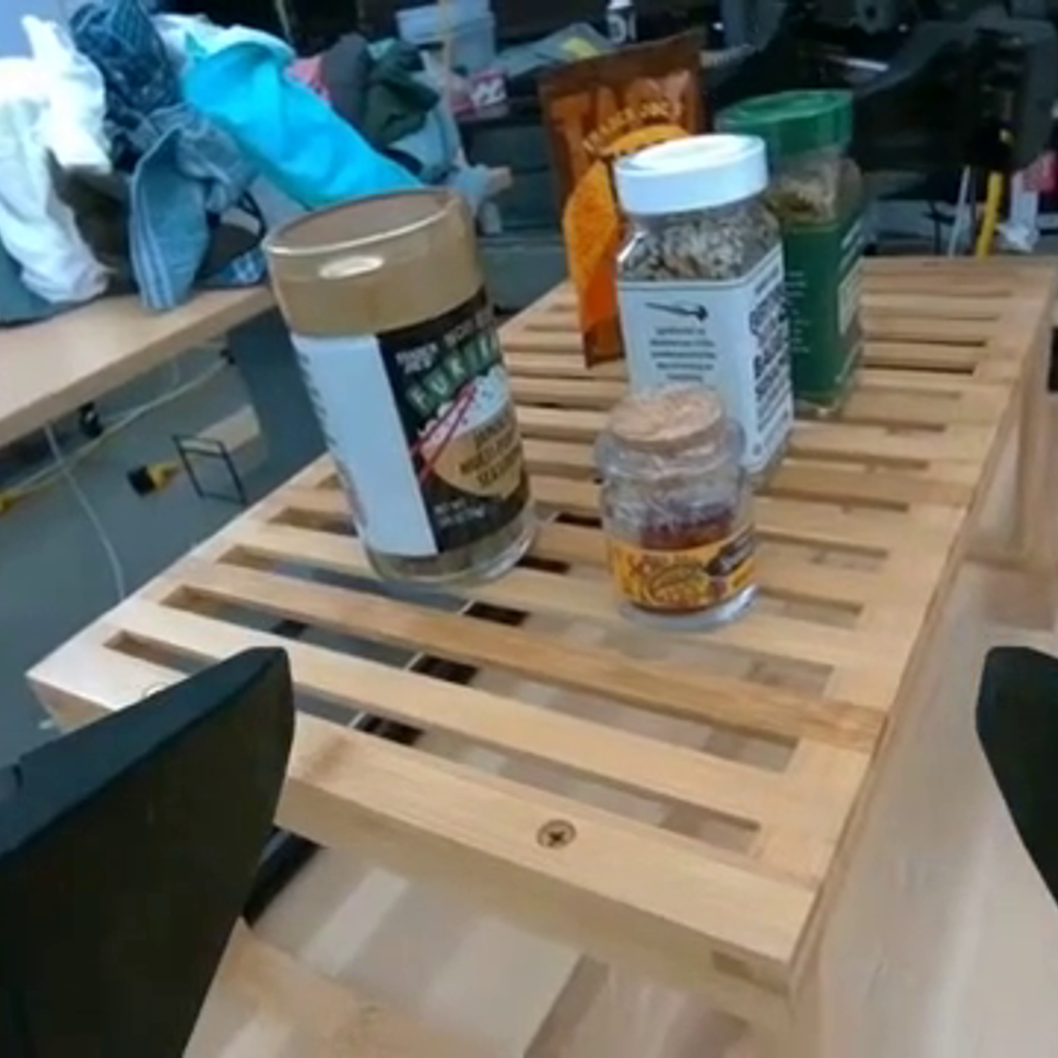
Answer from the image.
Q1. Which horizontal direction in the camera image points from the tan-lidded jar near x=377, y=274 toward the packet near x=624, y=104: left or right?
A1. Right.

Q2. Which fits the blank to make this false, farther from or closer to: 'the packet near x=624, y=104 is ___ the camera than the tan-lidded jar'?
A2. Closer to.

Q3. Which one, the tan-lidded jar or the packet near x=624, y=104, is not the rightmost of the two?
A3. The tan-lidded jar.

